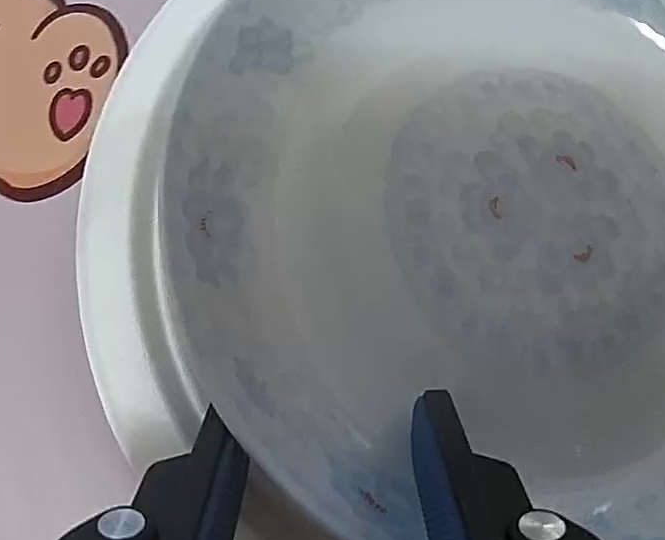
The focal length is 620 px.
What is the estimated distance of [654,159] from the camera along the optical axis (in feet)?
0.50

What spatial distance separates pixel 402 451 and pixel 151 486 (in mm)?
56

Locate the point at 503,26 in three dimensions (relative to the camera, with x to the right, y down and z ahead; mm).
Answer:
(48, -67, 157)

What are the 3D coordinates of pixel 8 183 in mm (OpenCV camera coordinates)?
(-92, -24, 157)

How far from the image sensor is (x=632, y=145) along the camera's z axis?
0.15 metres

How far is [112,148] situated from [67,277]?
38mm

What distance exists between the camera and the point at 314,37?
14.6cm

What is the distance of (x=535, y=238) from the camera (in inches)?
5.74

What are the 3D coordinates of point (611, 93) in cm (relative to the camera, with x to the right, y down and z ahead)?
(7.9, -5.0, 15.7)

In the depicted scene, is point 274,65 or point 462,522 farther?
point 274,65

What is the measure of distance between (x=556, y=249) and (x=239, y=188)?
0.256ft

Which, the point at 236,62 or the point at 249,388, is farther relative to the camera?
the point at 236,62

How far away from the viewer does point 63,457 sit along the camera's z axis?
0.459 feet

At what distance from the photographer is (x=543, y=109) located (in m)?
0.15

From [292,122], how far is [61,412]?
0.09 meters

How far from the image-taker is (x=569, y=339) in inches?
5.47

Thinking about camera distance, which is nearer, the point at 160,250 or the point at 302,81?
the point at 160,250

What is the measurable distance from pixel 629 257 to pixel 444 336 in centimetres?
5.5

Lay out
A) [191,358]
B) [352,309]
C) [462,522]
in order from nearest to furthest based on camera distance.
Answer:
1. [462,522]
2. [191,358]
3. [352,309]

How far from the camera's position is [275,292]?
13.2 centimetres

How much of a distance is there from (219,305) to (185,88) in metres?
0.05

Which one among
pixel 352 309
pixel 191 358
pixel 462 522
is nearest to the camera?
pixel 462 522

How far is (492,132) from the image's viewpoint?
0.498 ft
